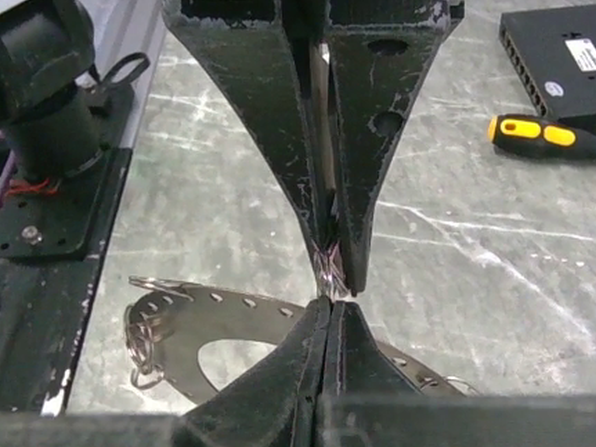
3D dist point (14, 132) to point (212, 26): 387 millimetres
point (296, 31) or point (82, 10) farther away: point (82, 10)
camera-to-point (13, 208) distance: 468 millimetres
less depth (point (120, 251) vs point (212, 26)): point (212, 26)
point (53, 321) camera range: 401 millimetres
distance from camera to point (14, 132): 447 millimetres
